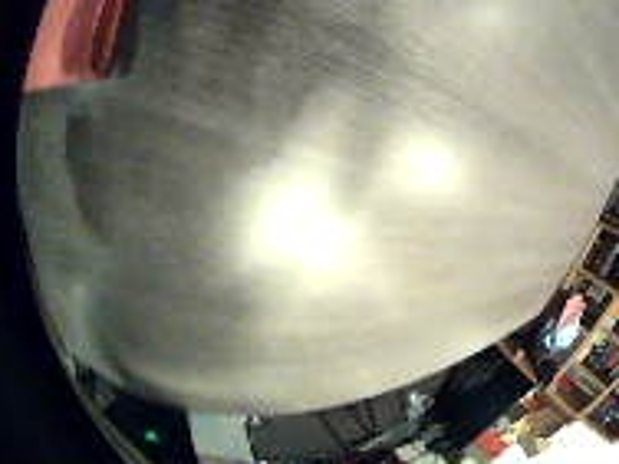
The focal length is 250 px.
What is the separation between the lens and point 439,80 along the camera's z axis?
110mm

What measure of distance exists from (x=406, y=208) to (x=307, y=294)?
9.1cm

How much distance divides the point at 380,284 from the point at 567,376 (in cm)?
232.3

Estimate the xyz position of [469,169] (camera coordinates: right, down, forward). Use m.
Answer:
(0.107, -0.041, 0.144)

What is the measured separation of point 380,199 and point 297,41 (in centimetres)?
9.9

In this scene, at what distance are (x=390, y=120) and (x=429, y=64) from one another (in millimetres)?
40

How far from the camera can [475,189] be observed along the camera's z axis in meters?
0.154

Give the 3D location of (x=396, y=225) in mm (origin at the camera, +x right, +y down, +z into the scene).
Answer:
(56, -3, 163)

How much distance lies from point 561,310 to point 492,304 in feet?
3.934

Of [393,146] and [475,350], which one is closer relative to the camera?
[393,146]

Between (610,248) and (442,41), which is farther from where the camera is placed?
(610,248)

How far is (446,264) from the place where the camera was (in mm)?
193

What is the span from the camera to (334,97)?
0.117 meters

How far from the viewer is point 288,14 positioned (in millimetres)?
95

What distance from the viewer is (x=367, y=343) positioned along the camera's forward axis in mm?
234

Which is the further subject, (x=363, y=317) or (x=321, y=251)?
(x=363, y=317)

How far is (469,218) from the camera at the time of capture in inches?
6.66

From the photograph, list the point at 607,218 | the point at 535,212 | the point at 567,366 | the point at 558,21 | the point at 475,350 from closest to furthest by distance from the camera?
the point at 558,21
the point at 535,212
the point at 475,350
the point at 607,218
the point at 567,366

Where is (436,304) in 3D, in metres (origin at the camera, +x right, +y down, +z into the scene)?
(0.111, 0.075, 0.222)

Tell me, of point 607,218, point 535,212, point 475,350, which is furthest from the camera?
point 607,218

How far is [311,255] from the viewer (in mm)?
169

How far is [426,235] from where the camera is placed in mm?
172

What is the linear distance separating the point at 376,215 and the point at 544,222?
0.211 m
